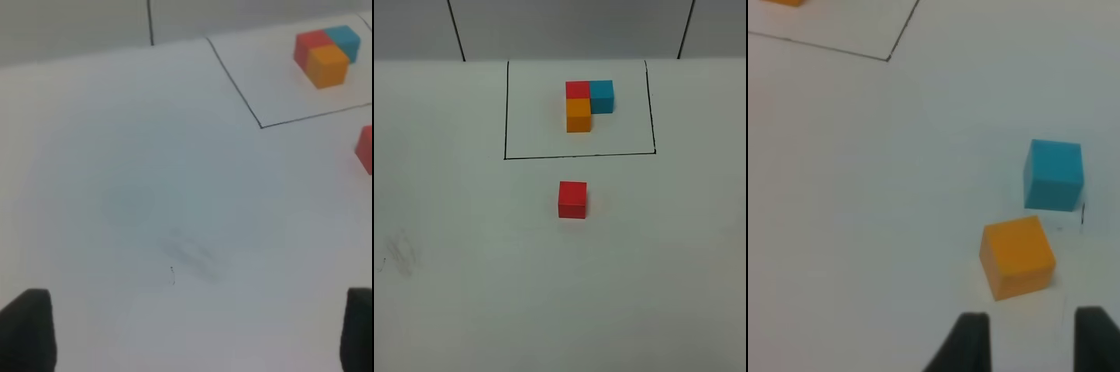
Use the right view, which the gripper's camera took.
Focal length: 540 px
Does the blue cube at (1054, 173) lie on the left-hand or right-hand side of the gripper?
right

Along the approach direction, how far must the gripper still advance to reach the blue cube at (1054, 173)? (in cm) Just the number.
29.3

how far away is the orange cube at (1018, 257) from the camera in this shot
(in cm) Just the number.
36.7

